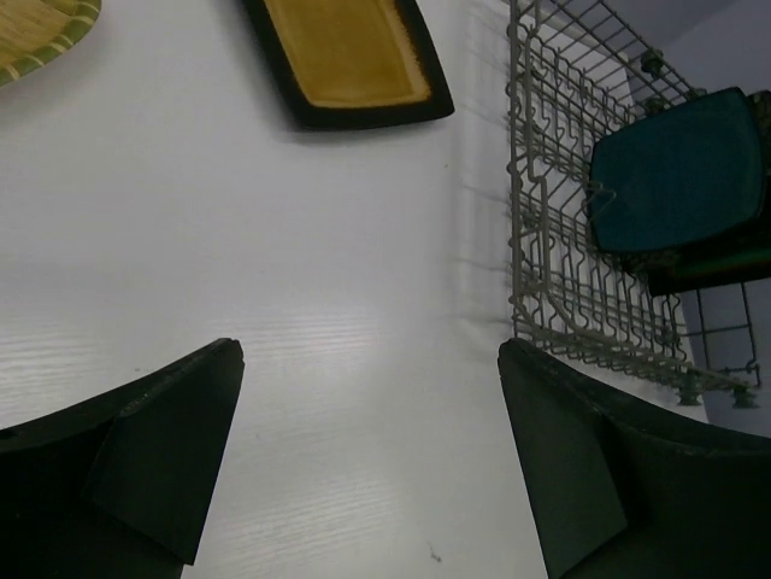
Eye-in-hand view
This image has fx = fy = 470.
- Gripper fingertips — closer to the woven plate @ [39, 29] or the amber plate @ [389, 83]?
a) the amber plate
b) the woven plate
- b) the woven plate
